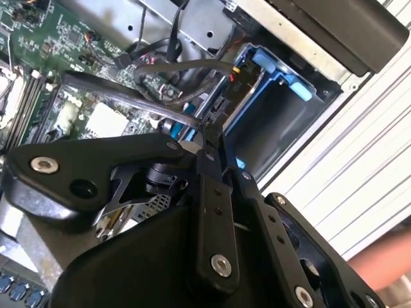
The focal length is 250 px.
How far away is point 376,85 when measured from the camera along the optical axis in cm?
31.4

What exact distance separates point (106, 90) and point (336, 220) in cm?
39.4

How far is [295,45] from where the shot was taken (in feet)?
0.501

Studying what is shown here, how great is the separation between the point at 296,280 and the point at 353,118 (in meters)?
0.326

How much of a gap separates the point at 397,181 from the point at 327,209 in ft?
0.340

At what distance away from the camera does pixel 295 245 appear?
0.104 metres

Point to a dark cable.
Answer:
[187, 67]

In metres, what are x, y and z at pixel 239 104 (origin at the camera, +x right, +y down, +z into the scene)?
(0.026, -0.036, 0.188)

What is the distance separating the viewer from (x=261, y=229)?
0.084 m

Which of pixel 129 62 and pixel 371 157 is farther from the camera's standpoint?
pixel 371 157

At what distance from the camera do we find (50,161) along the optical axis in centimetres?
7.1

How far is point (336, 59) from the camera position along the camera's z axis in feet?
0.506

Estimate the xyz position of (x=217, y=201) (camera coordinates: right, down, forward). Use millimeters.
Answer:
(5, 16, 87)

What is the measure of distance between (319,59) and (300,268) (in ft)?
0.424

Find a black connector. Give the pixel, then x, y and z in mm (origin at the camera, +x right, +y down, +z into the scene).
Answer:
(224,103), at (15, -37, 189)

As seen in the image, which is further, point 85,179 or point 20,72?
point 20,72

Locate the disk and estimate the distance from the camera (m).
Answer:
(283,77), 0.199 m

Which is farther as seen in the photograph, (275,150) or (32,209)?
(275,150)

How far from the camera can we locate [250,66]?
177 mm

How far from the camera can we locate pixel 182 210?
0.280 feet
